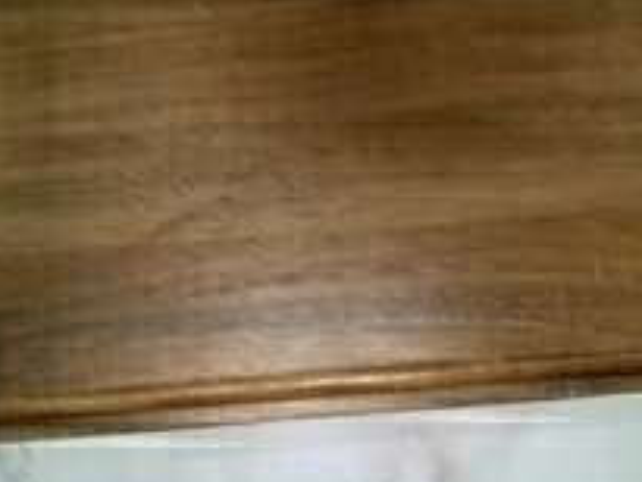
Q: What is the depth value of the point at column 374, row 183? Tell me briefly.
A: Roughly 34.2 cm.
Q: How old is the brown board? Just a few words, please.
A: Can't tell from the photo.
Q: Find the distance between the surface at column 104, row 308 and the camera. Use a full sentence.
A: The camera is 34.1 cm from the surface at column 104, row 308.
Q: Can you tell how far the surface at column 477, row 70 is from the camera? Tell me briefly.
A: Its depth is about 34.3 cm.
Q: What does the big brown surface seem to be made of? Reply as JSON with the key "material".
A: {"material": "wood"}
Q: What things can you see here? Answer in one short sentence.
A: A brown wood-grain surface with a rounded edge, and a pale whitish surface below it.
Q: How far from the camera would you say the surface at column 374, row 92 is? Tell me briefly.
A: 34.3 cm from the camera.
